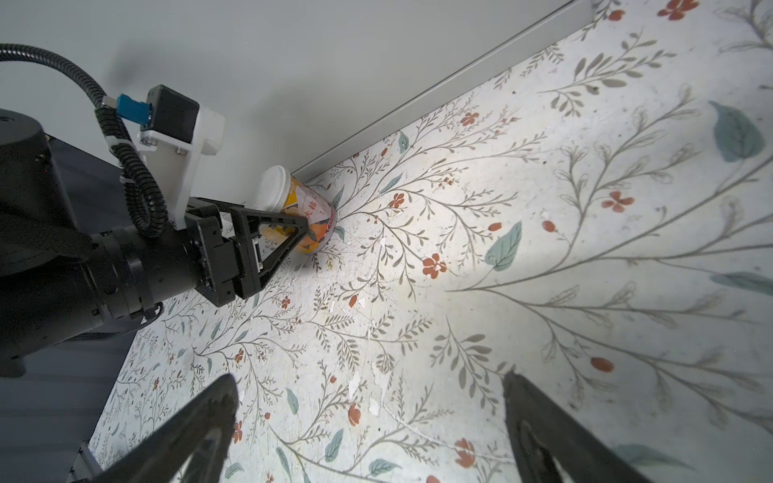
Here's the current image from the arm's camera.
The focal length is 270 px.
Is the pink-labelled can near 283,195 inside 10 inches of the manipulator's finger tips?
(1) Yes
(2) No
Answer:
1
